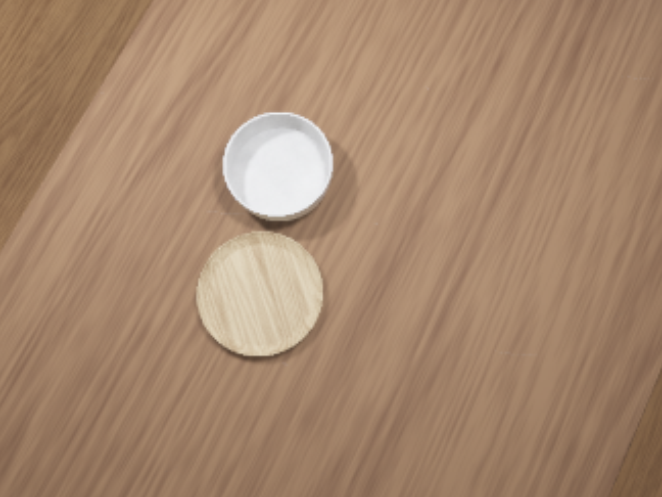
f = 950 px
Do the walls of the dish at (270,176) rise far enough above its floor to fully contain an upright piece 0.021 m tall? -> yes
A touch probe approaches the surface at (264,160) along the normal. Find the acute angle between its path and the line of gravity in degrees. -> 0°
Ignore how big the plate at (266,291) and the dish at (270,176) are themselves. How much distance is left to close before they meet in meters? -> 0.014 m
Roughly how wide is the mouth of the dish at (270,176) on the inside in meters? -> 0.124 m
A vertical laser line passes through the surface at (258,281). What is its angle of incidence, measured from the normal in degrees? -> 0°
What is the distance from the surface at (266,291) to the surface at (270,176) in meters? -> 0.141 m
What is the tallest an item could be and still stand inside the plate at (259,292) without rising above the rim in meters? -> 0.008 m
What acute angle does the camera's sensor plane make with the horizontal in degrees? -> 13°
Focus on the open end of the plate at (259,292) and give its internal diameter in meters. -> 0.145 m
